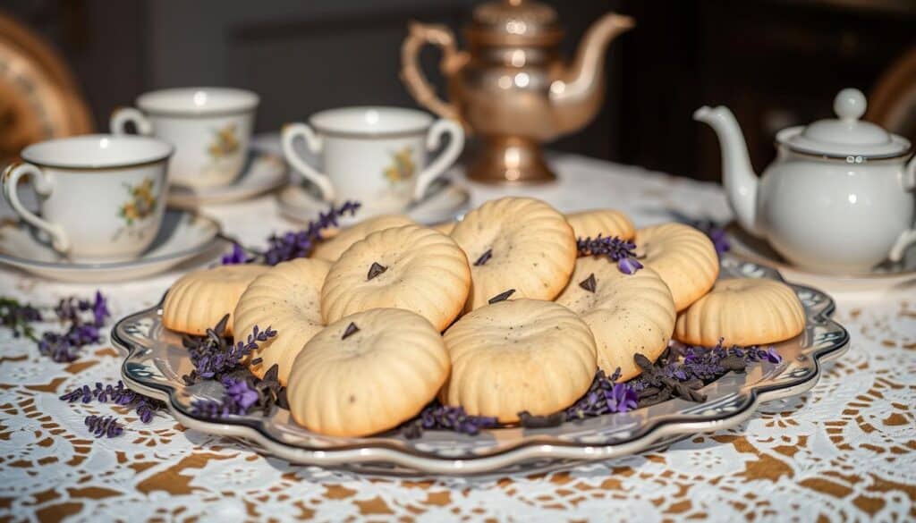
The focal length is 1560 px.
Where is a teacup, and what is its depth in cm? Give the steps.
Position in the image: (375, 154)
Edges: (283, 152), (459, 154)
Apparent size = √((459 − 283)² + (154 − 152)²) = 176 px
Real size ≈ 11.9 cm
Depth = focal length × real size ÷ apparent size = 1560 × 11.9 ÷ 176 = 105.5 cm
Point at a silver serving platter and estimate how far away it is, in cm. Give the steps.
Position in the image: (507, 443)
Edges: (134, 388), (843, 350)
Apparent size = √((843 − 134)² + (388 − 350)²) = 710 px
Real size ≈ 31.2 cm
Depth = focal length × real size ÷ apparent size = 1560 × 31.2 ÷ 710 = 68.6 cm
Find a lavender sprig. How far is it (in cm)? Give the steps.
Position in the image: (294, 239)
Edges: (223, 263), (360, 206)
Apparent size = √((360 − 223)² + (263 − 206)²) = 148 px
Real size ≈ 8.3 cm
Depth = focal length × real size ÷ apparent size = 1560 × 8.3 ÷ 148 = 87.5 cm
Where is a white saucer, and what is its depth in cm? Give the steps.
Position in the image: (421, 211)
Edges: (278, 203), (467, 203)
Apparent size = 467 − 278 = 189 px
Real size ≈ 13.1 cm
Depth = focal length × real size ÷ apparent size = 1560 × 13.1 ÷ 189 = 108.1 cm
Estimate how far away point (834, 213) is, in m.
0.914
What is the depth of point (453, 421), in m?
0.684
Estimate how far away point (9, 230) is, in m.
0.983
